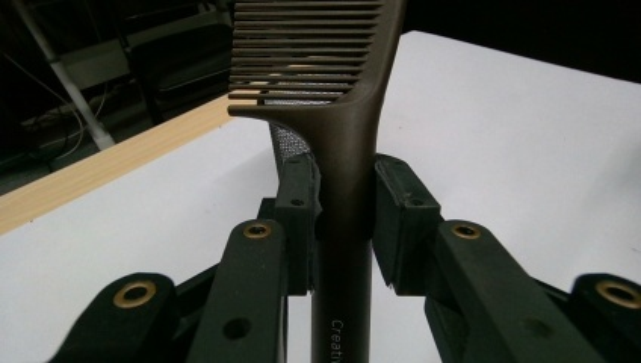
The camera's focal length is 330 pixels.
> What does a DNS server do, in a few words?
Translates domain names to IP addresses
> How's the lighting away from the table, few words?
Dark and dim
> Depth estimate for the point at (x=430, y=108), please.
The camera is 392 mm from the point at (x=430, y=108).
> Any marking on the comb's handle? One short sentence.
Pale lettering starting with "Creat" runs down the handle.
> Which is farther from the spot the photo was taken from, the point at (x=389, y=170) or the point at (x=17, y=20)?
The farther one is the point at (x=17, y=20).
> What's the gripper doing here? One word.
Grasping
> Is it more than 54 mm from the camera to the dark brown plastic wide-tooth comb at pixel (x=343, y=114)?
Yes.
